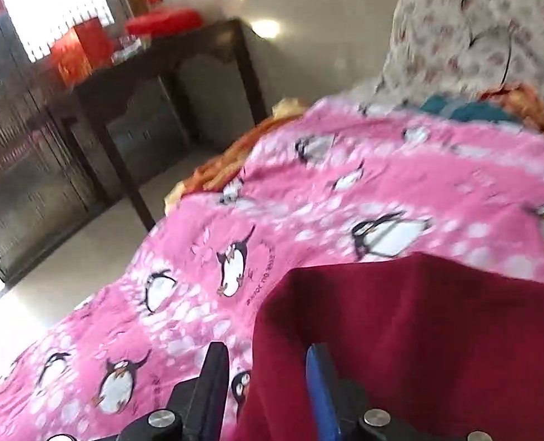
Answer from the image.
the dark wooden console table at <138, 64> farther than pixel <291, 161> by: 84 cm.
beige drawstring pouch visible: No.
